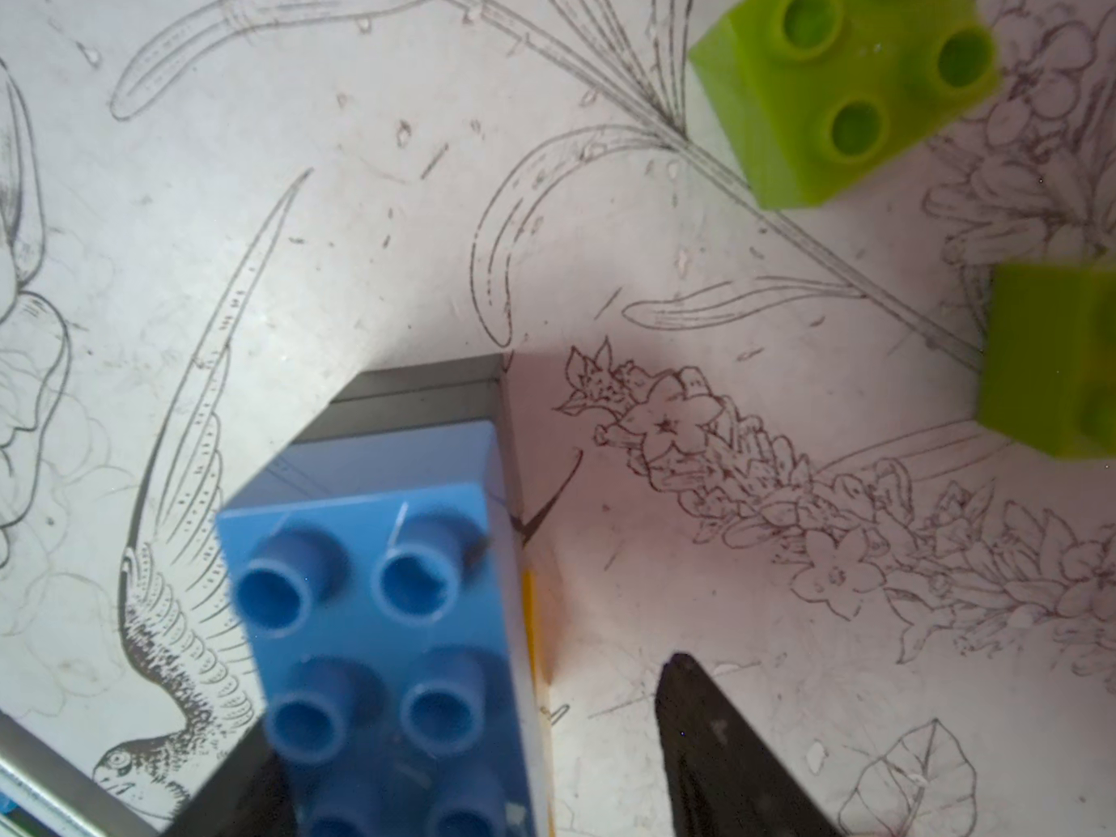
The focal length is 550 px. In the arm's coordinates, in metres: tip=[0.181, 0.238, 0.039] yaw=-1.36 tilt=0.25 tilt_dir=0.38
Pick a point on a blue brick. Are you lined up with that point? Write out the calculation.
Blue brick: pixel (368, 541)
Where the gripper would land: (501, 689)
Offset right in the picture ≈ -0.014 m
Offset up in the picture ≈ 0.040 m
Picture right, in the arm's axes = (cos(yaw), sin(yaw)) = (cos(-1.36), sin(-1.36)) = (0.209, -0.978)
Picture up, in the arm's axes = (-sin(yaw), cos(yaw)) = (0.978, 0.209)
Move = offset right * picture right + offset up * picture up = -0.014 * (0.209, -0.978) + 0.040 * (0.978, 0.209) = (0.036, 0.022) m
Goal = tip + move = (0.181, 0.238) + (0.036, 0.022) = (0.217, 0.260) m
Distance to move = sqrt(0.036^2 + 0.022^2) = 0.042 m
Lined up (within 0.02 m)? 0.042 >= 0.02, so no
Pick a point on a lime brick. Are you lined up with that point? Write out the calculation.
Lime brick: pixel (848, 59)
Where the gripper would land: (501, 689)
Offset right in the picture ≈ 0.050 m
Offset up in the picture ≈ 0.096 m
Picture right, in the arm's axes = (cos(yaw), sin(yaw)) = (cos(-1.36), sin(-1.36)) = (0.209, -0.978)
Picture up, in the arm's axes = (-sin(yaw), cos(yaw)) = (0.978, 0.209)
Move = offset right * picture right + offset up * picture up = 0.050 * (0.209, -0.978) + 0.096 * (0.978, 0.209) = (0.104, -0.029) m
Goal = tip + move = (0.181, 0.238) + (0.104, -0.029) = (0.285, 0.209) m
Distance to move = sqrt(0.104^2 + (-0.029)^2) = 0.108 m
Lined up (within 0.02 m)? 0.108 >= 0.02, so no
